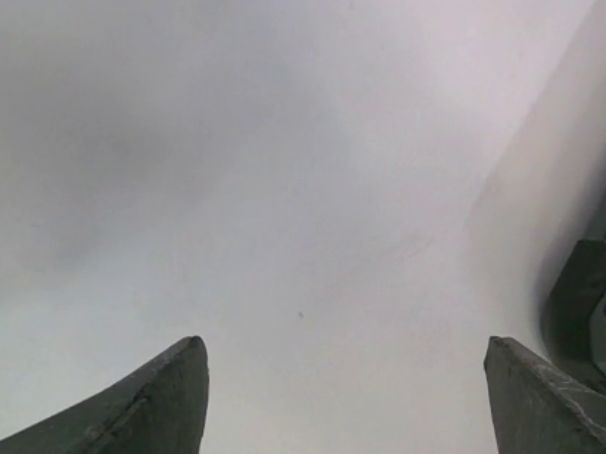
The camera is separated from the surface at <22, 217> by 0.172 metres.
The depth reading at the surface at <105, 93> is 0.183 metres.
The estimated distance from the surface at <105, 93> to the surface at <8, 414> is 0.090 metres.
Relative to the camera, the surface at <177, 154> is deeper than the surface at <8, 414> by 0.025 metres.
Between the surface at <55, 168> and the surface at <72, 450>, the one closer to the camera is the surface at <72, 450>.
